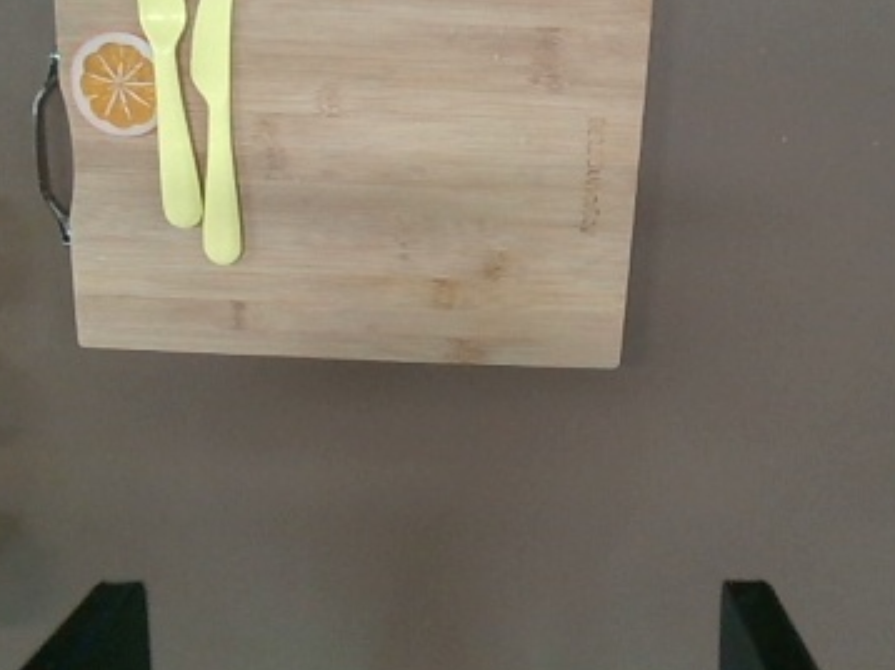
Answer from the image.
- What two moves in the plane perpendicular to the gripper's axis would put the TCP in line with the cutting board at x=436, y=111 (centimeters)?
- Left by 2.6 cm, then up by 9.9 cm.
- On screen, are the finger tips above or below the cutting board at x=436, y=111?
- Below.
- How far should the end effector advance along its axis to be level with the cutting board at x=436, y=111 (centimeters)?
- 40.1 cm.
